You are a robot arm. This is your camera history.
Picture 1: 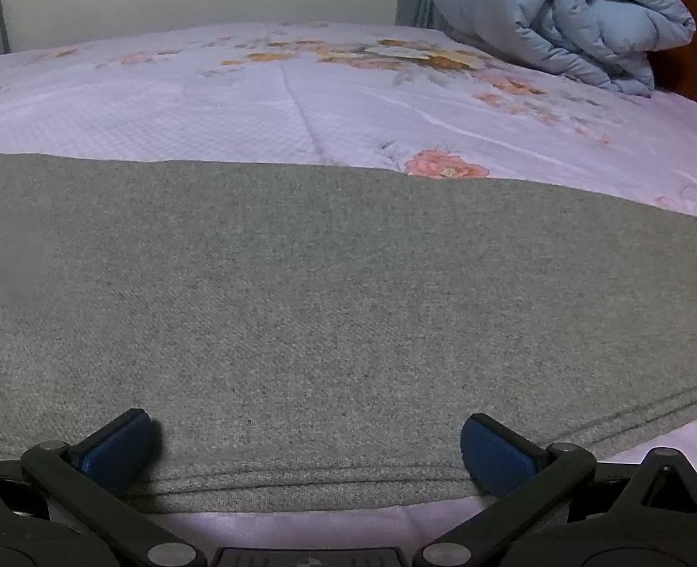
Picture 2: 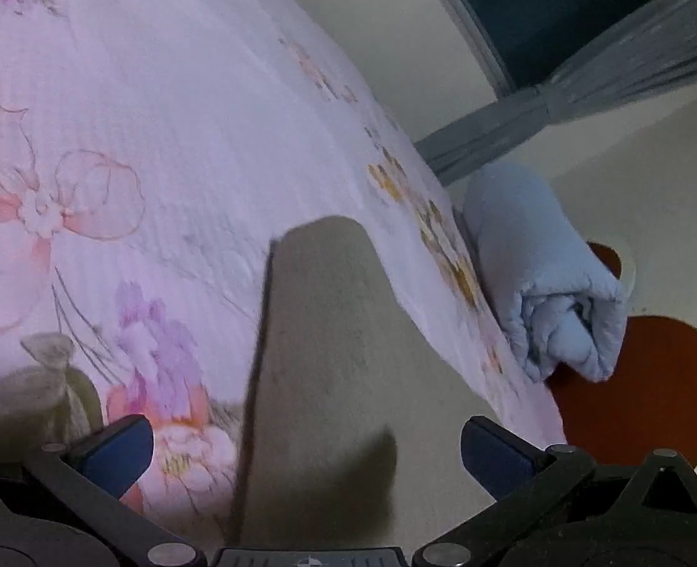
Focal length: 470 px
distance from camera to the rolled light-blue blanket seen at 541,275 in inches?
39.5 inches
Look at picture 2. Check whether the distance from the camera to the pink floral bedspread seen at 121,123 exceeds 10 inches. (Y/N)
N
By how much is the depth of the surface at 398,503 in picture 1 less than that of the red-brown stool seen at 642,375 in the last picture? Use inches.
41.9 inches
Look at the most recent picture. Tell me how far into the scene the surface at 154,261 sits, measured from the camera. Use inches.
7.3 inches
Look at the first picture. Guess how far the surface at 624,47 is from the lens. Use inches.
30.4 inches
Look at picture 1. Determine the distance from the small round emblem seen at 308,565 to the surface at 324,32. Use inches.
41.4 inches
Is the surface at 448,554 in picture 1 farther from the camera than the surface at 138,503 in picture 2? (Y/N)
N
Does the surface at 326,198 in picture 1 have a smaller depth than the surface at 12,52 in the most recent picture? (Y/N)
N
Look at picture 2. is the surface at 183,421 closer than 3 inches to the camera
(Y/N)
N
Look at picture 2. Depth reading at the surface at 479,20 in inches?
62.4 inches
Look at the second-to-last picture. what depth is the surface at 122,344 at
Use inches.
6.0 inches
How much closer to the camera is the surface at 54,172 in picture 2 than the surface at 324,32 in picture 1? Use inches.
30.4 inches
